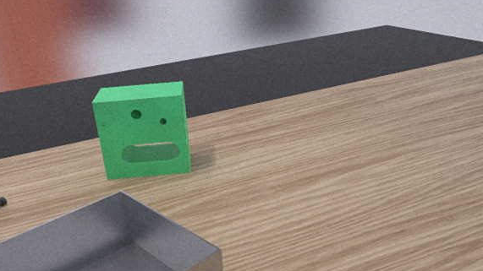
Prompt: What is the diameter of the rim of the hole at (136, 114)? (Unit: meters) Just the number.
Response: 0.015

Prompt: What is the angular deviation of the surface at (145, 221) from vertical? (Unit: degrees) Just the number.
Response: 0

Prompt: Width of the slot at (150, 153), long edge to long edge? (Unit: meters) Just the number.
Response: 0.031

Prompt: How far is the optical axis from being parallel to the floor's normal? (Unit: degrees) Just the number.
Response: 68

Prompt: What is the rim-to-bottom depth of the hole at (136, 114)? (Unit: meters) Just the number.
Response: 0.024

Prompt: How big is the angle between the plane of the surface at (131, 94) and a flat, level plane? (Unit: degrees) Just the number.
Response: 0

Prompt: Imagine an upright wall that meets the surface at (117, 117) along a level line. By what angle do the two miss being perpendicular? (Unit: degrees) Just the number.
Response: 90

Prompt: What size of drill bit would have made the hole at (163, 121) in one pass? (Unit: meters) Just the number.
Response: 0.010

